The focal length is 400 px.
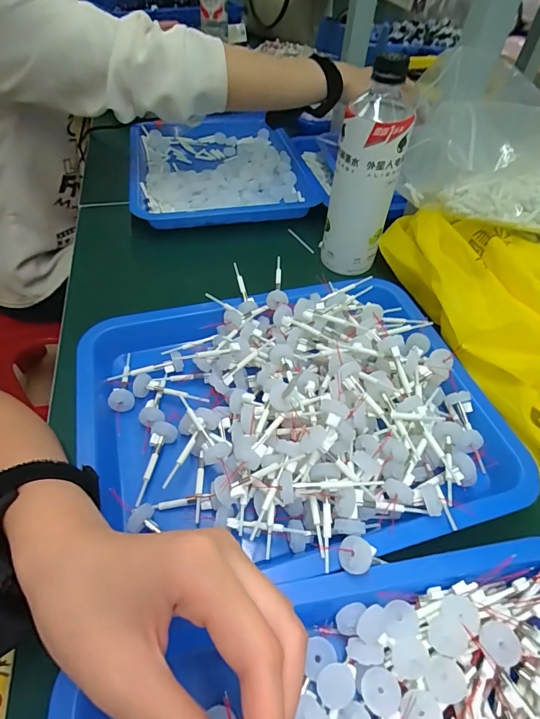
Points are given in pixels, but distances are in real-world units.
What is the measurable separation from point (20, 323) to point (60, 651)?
851 millimetres

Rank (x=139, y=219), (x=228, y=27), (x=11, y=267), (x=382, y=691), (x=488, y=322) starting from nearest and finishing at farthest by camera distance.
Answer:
(x=382, y=691)
(x=488, y=322)
(x=139, y=219)
(x=11, y=267)
(x=228, y=27)

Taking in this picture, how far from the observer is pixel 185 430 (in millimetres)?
331

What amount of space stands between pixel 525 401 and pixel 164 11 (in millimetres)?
1373

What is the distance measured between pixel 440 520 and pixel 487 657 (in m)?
0.076

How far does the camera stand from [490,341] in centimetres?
35.9

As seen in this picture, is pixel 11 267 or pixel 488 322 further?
pixel 11 267

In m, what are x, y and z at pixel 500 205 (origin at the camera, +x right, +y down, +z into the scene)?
(0.232, -0.155, 0.403)

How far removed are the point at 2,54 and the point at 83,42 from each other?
0.347 feet

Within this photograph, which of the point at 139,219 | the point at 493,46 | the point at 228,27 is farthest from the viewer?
the point at 228,27

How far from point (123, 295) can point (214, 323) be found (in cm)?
21.4

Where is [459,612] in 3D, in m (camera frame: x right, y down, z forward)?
(0.115, 0.154, 0.243)

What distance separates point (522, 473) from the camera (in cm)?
29.6

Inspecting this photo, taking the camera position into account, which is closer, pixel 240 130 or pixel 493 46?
pixel 493 46

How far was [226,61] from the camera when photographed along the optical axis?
1.514ft

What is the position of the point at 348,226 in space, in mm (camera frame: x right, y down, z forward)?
(89, -151, 453)

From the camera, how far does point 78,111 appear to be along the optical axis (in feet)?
1.697

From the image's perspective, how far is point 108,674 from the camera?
5.67 inches

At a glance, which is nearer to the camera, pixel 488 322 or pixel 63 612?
pixel 63 612

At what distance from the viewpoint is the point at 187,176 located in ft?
2.057

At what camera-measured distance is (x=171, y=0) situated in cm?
113.2

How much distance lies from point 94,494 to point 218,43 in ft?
1.659

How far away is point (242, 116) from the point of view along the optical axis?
2.302 feet
